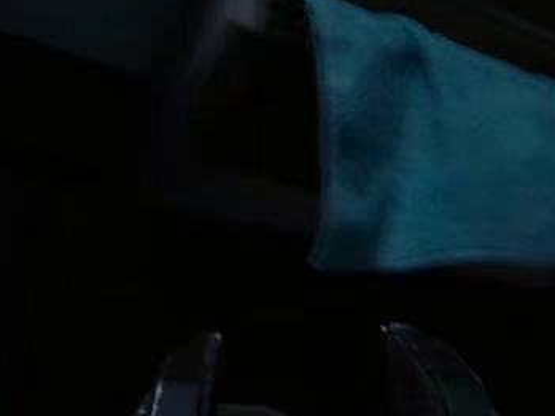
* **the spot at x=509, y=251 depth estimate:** 37.5 centimetres.
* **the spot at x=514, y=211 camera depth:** 38.0 centimetres.
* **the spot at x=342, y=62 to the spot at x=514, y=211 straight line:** 13.2 centimetres.
